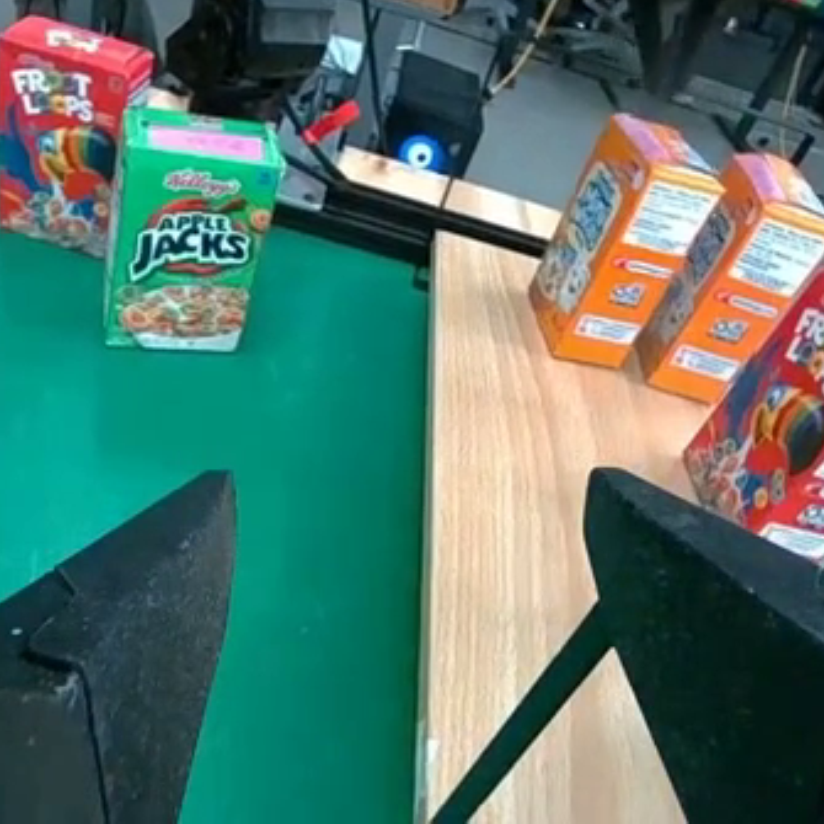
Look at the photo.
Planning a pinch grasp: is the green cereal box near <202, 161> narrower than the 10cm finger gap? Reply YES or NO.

YES

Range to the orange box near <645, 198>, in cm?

about 39.4cm

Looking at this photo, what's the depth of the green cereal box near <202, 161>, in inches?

about 14.7in

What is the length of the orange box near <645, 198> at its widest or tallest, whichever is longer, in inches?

about 5.2in

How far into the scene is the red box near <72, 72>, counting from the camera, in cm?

about 42.7cm

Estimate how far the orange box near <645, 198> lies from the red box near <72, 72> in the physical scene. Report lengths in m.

about 0.304m

